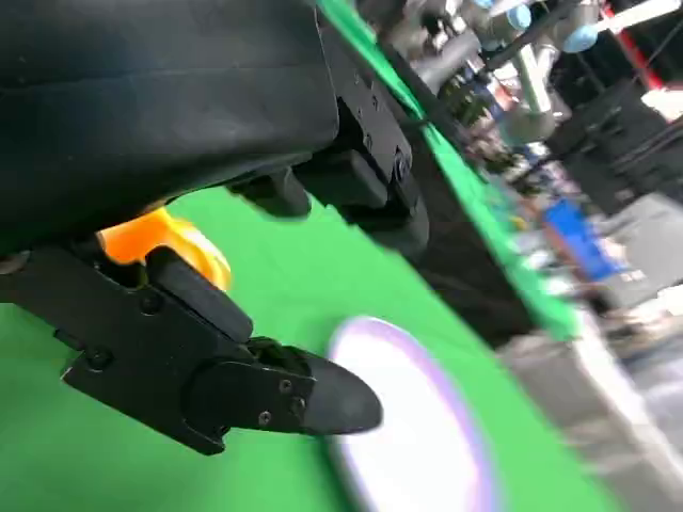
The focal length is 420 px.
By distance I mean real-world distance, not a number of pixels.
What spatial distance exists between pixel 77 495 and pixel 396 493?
193mm

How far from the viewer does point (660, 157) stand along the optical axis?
192.8cm

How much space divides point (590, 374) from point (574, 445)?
280 mm

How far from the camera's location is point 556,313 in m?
1.033

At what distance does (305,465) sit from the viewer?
0.240 m

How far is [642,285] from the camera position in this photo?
4.130 feet

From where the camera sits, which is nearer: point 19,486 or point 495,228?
point 19,486

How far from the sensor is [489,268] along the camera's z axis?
1.038 meters

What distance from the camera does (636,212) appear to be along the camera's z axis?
1527mm

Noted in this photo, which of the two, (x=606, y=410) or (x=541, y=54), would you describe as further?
(x=541, y=54)

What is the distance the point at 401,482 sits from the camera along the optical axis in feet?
0.942

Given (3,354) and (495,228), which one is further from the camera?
(495,228)

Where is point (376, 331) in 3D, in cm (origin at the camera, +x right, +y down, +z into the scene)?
(2.5, 6.4, 36.5)

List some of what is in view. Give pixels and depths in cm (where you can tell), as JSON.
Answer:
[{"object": "bread", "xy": [200, 250]}, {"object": "plate", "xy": [428, 437], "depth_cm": 34.4}]

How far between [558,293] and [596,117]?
1638 mm

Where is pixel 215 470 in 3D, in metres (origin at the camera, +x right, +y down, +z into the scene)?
(-0.062, 0.101, 0.197)

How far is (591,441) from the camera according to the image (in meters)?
1.220

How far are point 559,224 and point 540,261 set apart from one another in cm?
12.0
